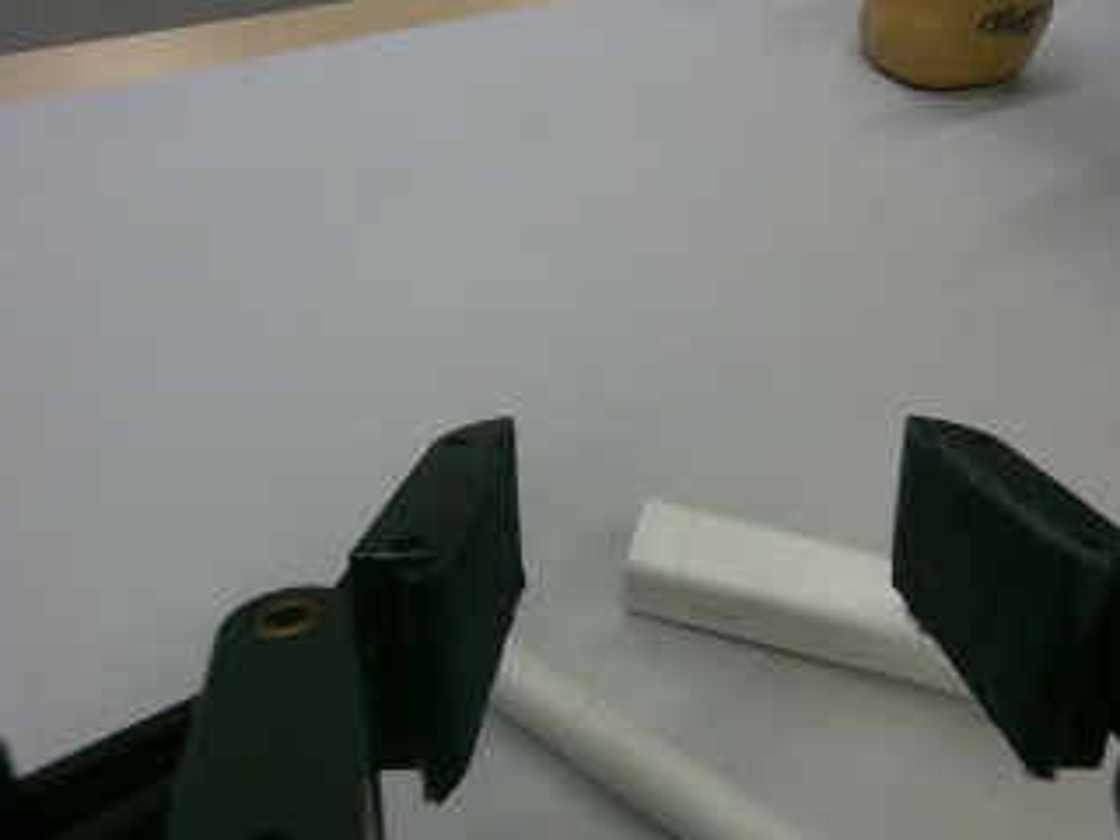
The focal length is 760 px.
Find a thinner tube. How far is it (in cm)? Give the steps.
Pixel: (642, 754)
Edges: (620, 797), (660, 735)
Apparent size = sqrt((660 - 620)^2 + (797 - 735)^2) = 74 px
Physical size ≈ 1.3 cm
Depth = focal length * physical size / apparent size = 760 * 1.3 / 74 = 13.4 cm
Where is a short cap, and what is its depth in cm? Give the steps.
Pixel: (656, 558)
Edges: (645, 614), (667, 504)
Apparent size = sqrt((667 - 645)^2 + (614 - 504)^2) = 112 px
Physical size ≈ 2.5 cm
Depth = focal length * physical size / apparent size = 760 * 2.5 / 112 = 17.0 cm
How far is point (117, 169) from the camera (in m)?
0.270
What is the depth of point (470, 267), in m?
0.249
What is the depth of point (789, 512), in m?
0.195
